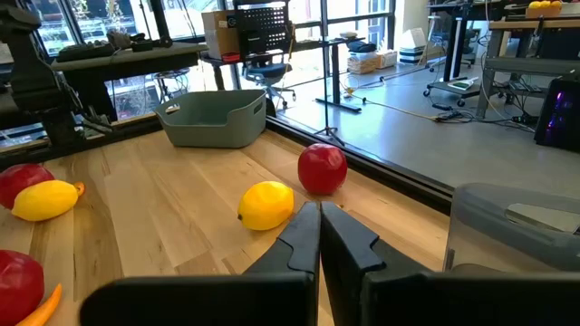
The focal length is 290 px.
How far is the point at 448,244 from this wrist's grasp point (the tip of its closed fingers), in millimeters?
196

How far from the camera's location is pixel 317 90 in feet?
13.204

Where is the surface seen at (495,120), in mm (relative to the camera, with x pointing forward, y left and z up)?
(2795, -1919, 406)

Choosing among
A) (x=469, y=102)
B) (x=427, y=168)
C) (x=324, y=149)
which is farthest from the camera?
(x=469, y=102)

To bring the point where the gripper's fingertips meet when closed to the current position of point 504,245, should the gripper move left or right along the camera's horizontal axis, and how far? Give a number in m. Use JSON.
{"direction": "right", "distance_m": 0.168}

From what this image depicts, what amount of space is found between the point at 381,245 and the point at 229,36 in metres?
2.597

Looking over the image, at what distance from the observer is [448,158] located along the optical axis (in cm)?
226.1

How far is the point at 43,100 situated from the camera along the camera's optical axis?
21.40 inches

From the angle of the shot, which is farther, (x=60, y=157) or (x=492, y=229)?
(x=60, y=157)

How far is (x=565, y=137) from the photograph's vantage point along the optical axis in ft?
7.329

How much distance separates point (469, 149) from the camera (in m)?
2.348

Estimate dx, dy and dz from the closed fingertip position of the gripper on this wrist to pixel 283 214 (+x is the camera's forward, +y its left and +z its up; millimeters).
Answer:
(215, 25, -38)

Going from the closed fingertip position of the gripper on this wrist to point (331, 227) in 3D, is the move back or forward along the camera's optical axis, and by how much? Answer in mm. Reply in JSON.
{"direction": "back", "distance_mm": 26}

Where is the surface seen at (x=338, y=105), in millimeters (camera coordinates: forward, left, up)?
(3553, -516, 697)

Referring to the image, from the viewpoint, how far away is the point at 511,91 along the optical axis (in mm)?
2858

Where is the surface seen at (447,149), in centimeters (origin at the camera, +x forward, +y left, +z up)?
(238.3, -123.7, 10.8)

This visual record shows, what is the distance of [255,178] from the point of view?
44.6 cm

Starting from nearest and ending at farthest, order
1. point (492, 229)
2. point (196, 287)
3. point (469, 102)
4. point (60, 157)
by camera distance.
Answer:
1. point (196, 287)
2. point (492, 229)
3. point (60, 157)
4. point (469, 102)

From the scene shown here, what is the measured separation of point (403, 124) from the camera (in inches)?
116.48

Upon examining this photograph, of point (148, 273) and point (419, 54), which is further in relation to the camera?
point (419, 54)

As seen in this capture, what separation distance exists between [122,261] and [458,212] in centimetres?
33.4

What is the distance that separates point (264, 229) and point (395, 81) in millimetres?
4551

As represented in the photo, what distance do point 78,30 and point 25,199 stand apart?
3.345 meters

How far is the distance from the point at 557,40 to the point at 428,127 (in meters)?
1.174

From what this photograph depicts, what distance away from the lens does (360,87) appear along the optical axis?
13.969 feet

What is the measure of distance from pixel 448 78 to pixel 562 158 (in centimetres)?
195.1

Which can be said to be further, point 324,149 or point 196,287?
point 324,149
